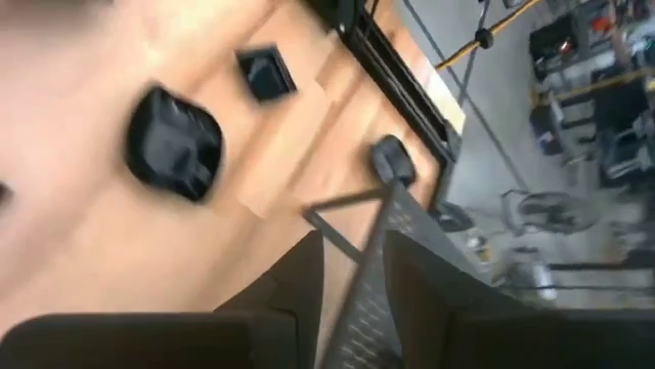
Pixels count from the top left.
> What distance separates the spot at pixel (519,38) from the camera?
roughly 13.2 feet
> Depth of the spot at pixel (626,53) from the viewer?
roughly 12.1 feet
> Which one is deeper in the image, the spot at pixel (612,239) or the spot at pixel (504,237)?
the spot at pixel (612,239)
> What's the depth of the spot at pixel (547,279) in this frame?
roughly 9.0 feet
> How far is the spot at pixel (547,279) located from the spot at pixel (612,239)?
roughly 5.4 feet
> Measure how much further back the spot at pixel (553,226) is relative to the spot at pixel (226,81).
roughly 8.0 feet
